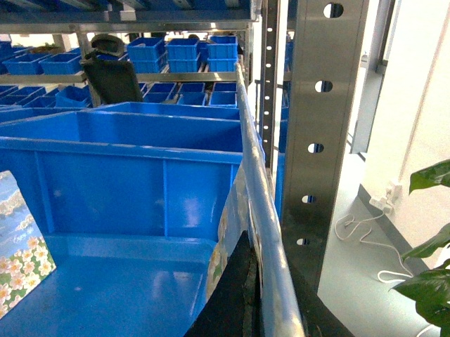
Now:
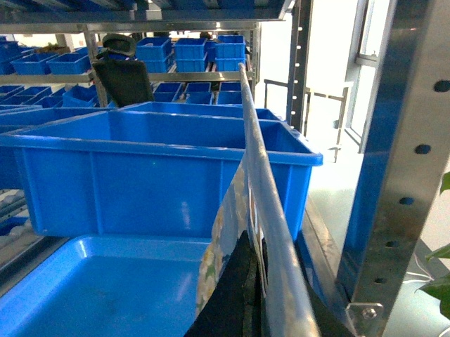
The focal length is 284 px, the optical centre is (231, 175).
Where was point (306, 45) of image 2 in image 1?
[275, 46]
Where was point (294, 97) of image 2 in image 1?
[266, 97]
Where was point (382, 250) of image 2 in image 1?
[294, 248]
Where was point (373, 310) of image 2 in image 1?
hidden
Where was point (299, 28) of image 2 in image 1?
[269, 29]
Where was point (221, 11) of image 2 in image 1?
[194, 12]
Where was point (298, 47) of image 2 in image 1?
[268, 48]
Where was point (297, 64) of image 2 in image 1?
[268, 65]
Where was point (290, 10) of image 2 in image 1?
[259, 11]
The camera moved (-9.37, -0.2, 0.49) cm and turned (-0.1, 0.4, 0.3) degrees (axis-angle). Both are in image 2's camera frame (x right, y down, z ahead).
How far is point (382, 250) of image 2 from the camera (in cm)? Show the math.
Match in image 1: (294, 248)
Lens distortion: small
Without the rotation = (294, 248) rotated by (0.1, -0.4, -0.3) degrees = (292, 247)
Shift in x = 292 - 382 = -90 px
Pixels from centre = 292 - 231 = 61 px
Depth = (focal length · move right - pixels from centre · move ahead) / shift = (284 · (-9.37) - 61 · 0.49) / (-90) = (-2661.08 - 29.89) / (-90) = -2690.97 / (-90) = 29.9 cm
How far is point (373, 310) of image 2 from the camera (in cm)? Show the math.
Match in image 1: hidden, so can't triangulate
Estimated depth ≈ 34.0 cm
